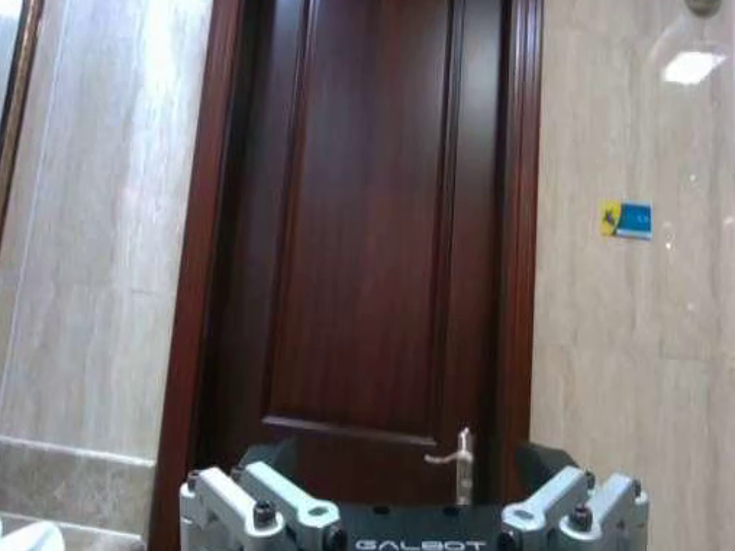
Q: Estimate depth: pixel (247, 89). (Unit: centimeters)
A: 121.3
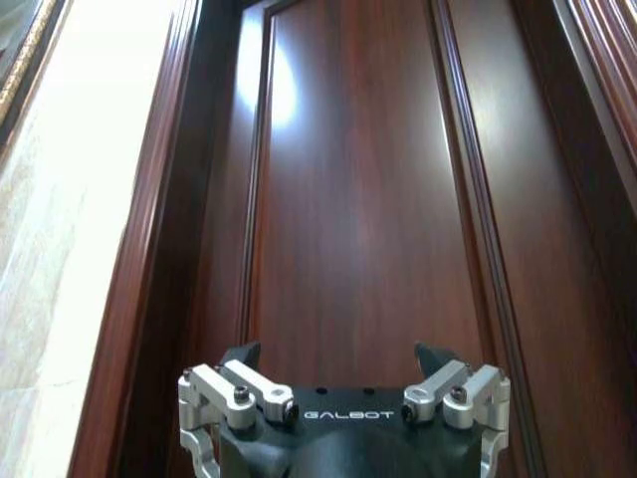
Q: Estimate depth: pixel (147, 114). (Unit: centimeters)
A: 68.3
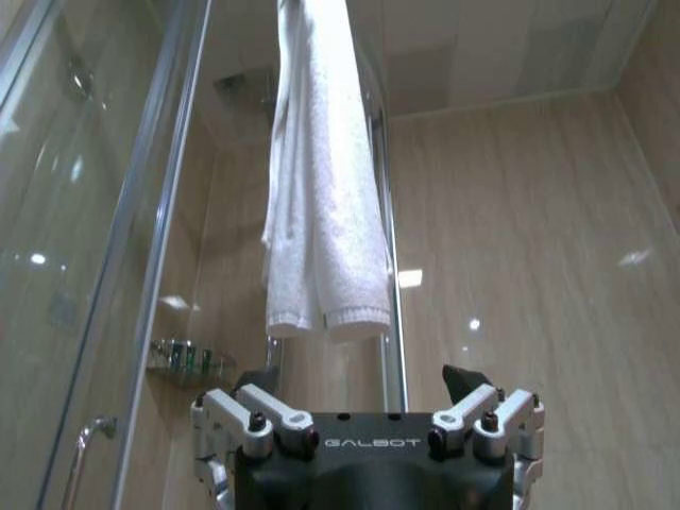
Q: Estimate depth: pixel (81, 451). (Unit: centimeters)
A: 41.3
